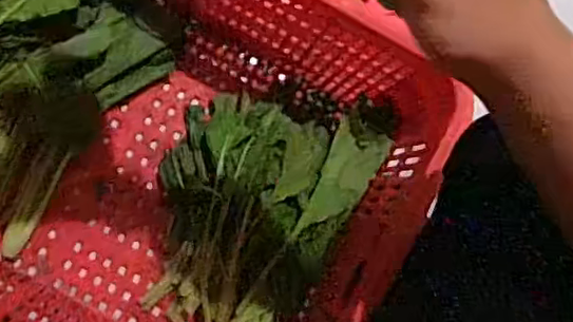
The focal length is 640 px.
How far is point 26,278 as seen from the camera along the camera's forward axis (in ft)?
2.451

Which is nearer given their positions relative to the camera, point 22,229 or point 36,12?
point 36,12

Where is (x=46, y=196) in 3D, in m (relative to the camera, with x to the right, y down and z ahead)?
(-0.292, 0.044, 0.768)

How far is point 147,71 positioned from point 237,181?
0.198 metres

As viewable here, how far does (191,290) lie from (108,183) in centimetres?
17.6

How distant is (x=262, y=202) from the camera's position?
70.5 cm

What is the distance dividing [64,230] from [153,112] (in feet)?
0.598

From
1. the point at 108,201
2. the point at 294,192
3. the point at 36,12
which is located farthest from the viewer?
the point at 108,201

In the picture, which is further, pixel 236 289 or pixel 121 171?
pixel 121 171

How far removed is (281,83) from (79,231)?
315mm

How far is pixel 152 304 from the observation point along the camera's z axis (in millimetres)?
778

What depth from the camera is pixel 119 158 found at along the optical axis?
0.791 m

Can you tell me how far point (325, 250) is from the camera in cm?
70.5

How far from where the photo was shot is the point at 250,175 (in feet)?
2.342

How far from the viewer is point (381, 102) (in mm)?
761

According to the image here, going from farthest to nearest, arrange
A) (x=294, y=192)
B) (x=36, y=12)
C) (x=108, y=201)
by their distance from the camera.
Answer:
1. (x=108, y=201)
2. (x=294, y=192)
3. (x=36, y=12)

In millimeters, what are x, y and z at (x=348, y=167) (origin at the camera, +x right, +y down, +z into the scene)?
(68, 7, 719)

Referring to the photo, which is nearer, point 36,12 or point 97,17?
point 36,12

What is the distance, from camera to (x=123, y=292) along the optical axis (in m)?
0.782

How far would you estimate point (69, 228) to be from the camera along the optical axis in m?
0.777

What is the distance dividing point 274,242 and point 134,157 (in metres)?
0.221

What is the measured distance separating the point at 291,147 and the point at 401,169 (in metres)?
0.121

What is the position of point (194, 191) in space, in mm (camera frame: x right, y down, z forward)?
(-104, 35, 725)
